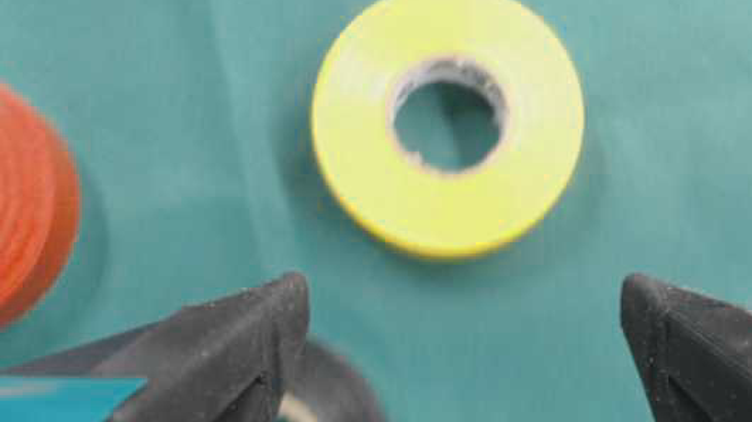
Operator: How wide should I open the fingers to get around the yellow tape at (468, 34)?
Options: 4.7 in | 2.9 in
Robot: 2.9 in
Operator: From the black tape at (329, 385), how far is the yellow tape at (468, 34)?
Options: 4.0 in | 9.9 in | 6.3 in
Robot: 4.0 in
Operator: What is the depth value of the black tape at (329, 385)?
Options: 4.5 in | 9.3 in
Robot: 9.3 in
